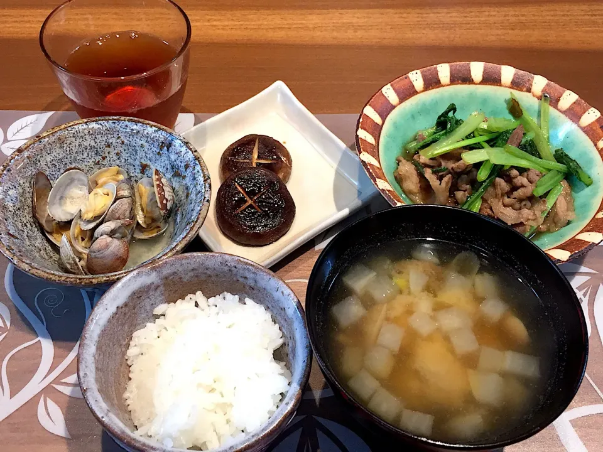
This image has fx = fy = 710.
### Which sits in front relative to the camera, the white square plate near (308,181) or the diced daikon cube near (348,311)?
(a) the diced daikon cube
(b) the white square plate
a

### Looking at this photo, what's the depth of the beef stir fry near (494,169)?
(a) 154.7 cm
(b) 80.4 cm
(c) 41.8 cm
c

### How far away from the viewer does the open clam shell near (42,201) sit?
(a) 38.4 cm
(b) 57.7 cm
a

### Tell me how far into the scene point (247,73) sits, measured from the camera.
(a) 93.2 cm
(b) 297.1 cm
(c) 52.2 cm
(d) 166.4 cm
c

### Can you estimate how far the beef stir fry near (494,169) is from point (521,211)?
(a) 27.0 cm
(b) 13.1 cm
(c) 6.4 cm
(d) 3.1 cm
d

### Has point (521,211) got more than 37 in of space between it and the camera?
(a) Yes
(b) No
b

